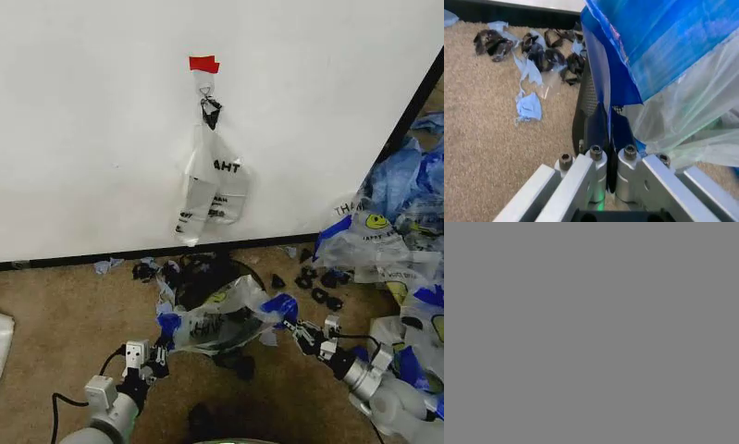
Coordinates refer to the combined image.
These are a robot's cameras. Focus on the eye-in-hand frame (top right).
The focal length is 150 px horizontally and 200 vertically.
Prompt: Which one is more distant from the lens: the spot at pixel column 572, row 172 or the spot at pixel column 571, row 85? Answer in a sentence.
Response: Between the spot at pixel column 572, row 172 and the spot at pixel column 571, row 85, the more distant from the lens is the spot at pixel column 571, row 85.

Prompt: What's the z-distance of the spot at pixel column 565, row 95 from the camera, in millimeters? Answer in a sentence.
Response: The image puts the spot at pixel column 565, row 95 at a depth of 409 mm.

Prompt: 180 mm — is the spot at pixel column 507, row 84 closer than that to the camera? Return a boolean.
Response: false

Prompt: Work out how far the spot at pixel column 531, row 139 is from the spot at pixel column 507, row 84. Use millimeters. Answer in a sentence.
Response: The distance of the spot at pixel column 531, row 139 from the spot at pixel column 507, row 84 is about 125 mm.

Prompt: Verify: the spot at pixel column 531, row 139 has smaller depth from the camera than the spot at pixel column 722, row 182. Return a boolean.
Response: true

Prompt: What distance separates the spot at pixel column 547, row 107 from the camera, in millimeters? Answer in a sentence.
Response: The scene depth at the spot at pixel column 547, row 107 is 378 mm.

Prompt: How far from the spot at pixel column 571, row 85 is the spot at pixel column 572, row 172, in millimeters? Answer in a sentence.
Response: The Euclidean distance from the spot at pixel column 572, row 172 to the spot at pixel column 571, row 85 measures 365 mm.

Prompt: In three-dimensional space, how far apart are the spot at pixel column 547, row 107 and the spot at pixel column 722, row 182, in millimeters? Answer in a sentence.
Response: The spot at pixel column 722, row 182 lies at a distance from the spot at pixel column 547, row 107 of about 523 mm.

